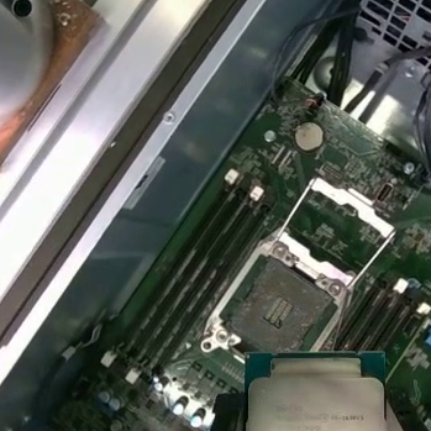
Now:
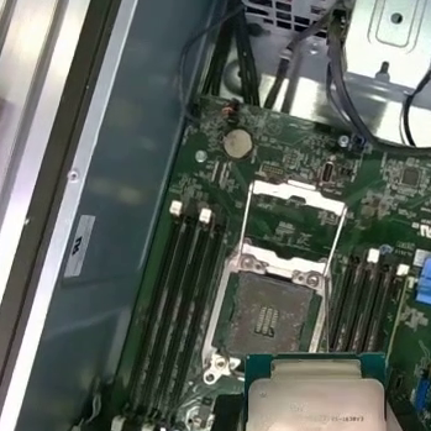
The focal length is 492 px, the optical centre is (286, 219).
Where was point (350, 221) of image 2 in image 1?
[389, 246]
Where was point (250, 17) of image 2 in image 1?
[360, 22]
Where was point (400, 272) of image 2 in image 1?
[421, 310]
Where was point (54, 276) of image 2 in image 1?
[120, 205]
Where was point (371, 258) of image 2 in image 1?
[397, 287]
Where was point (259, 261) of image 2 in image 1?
[291, 253]
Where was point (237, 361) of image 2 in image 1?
[238, 339]
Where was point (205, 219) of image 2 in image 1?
[255, 196]
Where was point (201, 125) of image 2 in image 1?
[280, 107]
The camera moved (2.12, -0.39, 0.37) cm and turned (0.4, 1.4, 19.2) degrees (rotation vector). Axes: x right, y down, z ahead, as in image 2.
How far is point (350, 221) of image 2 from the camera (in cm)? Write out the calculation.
Same point in image 1: (389, 246)
Lens distortion: small
Corrected for the turn = (389, 246) rotated by (-0.4, -1.4, -19.2) degrees = (380, 216)
Shift in x = 380 - 350 = 30 px
Pixels from centre = 380 - 286 = 94 px
Depth = (focal length * move right - pixels from centre * move ahead) / shift = (492 * 2.12 - 94 * 0.37) / 30 = (1043.04 - 34.78) / 30 = 1008.26 / 30 = 33.6 cm
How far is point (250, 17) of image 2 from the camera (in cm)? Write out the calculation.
Same point in image 1: (360, 22)
Lens distortion: small
Corrected for the turn = (360, 22) rotated by (-0.4, -1.4, -19.2) degrees = (280, 15)
Shift in x = 280 - 250 = 30 px
Pixels from centre = 280 - 286 = -6 px
Depth = (focal length * move right - pixels from centre * move ahead) / shift = (492 * 2.12 - (-6) * 0.37) / 30 = (1043.04 - (-2.22)) / 30 = 1045.26 / 30 = 34.8 cm
